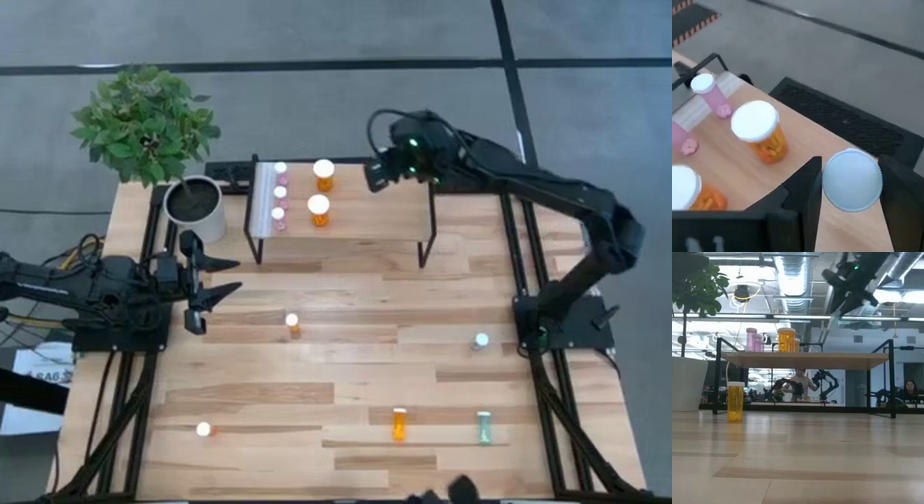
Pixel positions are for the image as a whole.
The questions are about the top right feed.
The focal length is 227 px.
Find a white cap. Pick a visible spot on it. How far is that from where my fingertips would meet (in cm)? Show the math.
Where the fingertips would meet: at (848, 165), depth ~ 10.9 cm
White cap: at (852, 180), depth ~ 9.3 cm
Forward = object depth - fingertip depth = 9.3 - 10.9 = -1.6 cm
Right of the fingertips ~ 0.0 cm
Down from the fingertips ~ 0.3 cm
Straight-line distance = sqrt(forward**2 + right**2 + down**2) = sqrt((-1.6)**2 + 0.0**2 + 0.3**2) = 1.6 cm
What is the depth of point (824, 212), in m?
0.231
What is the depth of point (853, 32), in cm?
166.7
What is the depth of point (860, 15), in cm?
178.4
